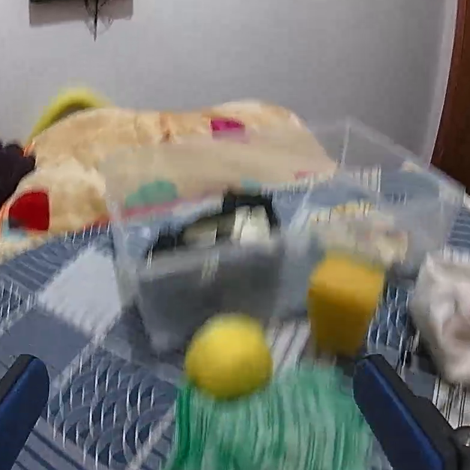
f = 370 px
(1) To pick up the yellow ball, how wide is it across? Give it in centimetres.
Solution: 4.6 cm
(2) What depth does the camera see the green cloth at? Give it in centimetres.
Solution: 15.7 cm
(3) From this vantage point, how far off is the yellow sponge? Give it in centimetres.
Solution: 18.2 cm
